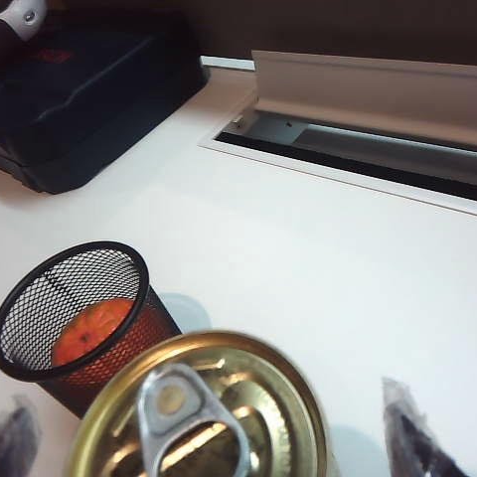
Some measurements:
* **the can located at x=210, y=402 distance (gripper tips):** 3 mm.
